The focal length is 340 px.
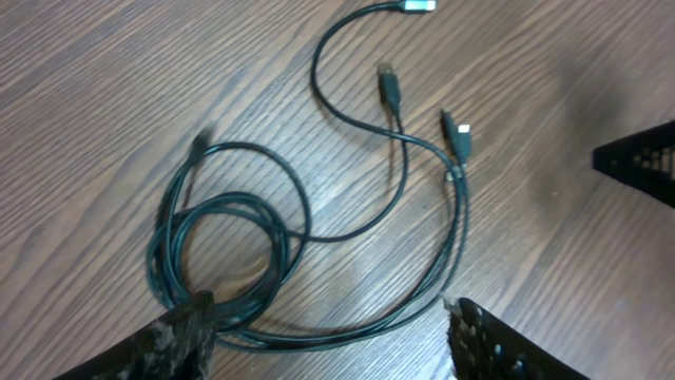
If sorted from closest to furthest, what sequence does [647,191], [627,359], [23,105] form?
[647,191], [23,105], [627,359]

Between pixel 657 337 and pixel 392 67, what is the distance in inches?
13.75

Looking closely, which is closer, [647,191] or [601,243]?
[647,191]

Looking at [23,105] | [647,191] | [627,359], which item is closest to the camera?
[647,191]

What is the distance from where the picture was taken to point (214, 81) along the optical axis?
0.27 meters

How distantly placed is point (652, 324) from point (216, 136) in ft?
1.40

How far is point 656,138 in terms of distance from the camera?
0.20 meters

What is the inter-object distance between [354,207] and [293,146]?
0.07 metres

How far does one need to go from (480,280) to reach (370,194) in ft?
0.40

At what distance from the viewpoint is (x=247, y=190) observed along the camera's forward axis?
0.887 feet

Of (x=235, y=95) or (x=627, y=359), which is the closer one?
(x=235, y=95)

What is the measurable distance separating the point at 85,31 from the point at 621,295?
1.675 feet

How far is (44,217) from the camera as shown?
0.809ft

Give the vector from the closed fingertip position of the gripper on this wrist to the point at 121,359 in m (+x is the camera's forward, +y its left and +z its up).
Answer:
(-0.037, 0.036, 0.005)

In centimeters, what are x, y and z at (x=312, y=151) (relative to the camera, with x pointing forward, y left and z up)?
(28.1, 2.1, 3.2)

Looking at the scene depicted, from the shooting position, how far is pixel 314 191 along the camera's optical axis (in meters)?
0.28

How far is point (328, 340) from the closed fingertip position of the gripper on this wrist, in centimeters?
19.4

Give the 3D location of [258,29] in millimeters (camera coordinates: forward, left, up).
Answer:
(283, 66, 134)

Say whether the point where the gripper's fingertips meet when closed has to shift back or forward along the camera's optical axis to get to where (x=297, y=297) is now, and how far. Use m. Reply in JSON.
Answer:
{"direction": "forward", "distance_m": 0.174}

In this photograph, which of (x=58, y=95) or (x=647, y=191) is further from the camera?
(x=58, y=95)

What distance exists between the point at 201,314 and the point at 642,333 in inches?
15.87

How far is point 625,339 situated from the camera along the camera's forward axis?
311mm

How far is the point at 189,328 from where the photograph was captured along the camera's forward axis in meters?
0.08

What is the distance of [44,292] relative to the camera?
242 mm

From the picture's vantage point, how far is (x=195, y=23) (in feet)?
0.90

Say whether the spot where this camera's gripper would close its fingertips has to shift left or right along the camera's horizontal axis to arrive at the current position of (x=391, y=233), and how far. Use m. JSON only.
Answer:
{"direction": "right", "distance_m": 0.045}

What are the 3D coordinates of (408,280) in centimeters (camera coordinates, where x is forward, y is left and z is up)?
(28.4, -5.8, -7.4)
